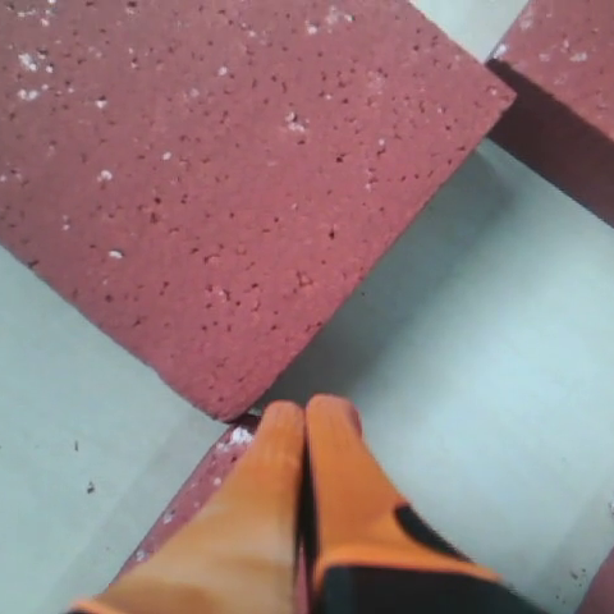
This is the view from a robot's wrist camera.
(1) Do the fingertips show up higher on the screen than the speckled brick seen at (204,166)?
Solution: no
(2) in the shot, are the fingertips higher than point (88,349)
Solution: no
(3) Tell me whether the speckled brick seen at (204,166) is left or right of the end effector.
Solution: left
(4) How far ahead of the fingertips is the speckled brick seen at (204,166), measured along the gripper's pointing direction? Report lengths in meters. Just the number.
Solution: 0.062
